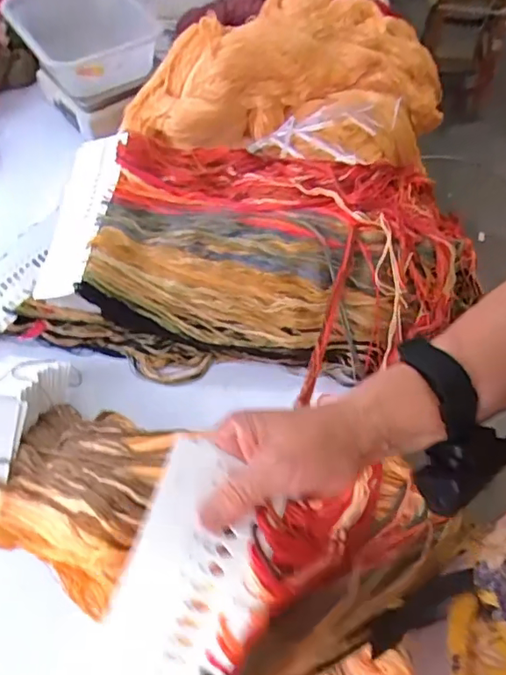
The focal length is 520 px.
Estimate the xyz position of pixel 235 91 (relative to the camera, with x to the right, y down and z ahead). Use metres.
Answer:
(-0.033, -0.373, 0.866)

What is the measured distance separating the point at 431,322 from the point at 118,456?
418mm

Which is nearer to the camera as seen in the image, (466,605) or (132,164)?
(466,605)

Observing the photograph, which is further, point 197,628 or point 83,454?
point 83,454

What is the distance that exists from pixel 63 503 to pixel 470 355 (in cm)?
37.4

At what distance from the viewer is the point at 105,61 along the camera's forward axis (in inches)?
36.02

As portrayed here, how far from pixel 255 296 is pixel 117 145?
31.5 centimetres

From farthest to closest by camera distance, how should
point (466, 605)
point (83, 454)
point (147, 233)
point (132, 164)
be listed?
point (132, 164) → point (147, 233) → point (83, 454) → point (466, 605)

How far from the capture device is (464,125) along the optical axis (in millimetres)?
2542

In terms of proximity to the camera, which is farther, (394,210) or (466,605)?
(394,210)

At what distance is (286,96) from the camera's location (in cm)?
91.1

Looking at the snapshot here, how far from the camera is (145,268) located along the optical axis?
0.667 meters

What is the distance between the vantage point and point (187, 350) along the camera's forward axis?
0.676 metres

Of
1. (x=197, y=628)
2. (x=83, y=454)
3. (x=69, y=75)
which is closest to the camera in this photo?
(x=197, y=628)

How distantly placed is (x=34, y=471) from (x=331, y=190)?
0.507 meters

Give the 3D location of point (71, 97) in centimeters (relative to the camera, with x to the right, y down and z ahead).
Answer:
(-33.0, -41.7, 97.2)

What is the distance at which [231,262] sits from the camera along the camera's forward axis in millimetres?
664

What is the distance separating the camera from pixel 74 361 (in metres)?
0.687

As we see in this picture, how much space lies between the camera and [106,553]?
46.0 centimetres

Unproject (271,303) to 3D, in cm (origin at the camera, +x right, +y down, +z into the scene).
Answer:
(1.9, -3.6, 65.8)

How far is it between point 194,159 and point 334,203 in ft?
0.729

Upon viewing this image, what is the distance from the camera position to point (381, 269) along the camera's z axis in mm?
657

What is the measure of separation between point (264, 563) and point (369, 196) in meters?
0.539
